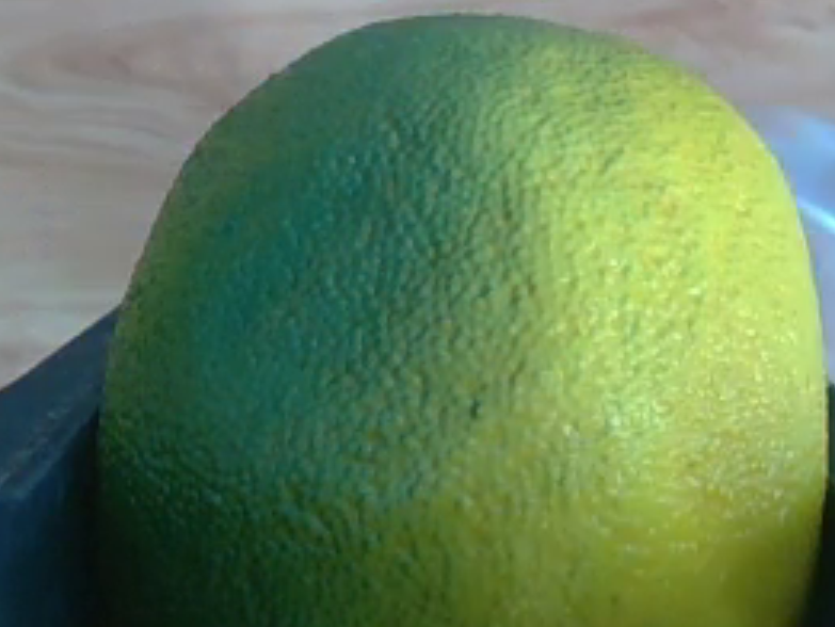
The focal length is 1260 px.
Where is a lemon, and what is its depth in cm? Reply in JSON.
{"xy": [475, 443], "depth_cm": 8.3}
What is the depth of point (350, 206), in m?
0.088
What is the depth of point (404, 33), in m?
0.100
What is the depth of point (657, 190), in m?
0.092
